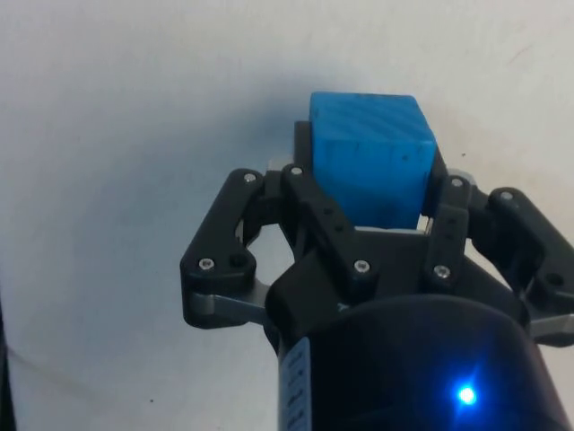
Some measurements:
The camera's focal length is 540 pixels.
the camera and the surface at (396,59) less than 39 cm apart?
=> Yep.
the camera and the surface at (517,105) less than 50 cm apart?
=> Yep.
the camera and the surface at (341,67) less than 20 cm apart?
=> Nope.
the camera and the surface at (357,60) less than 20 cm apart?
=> Nope.
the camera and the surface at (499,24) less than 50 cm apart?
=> Yep.
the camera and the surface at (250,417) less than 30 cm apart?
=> Nope.
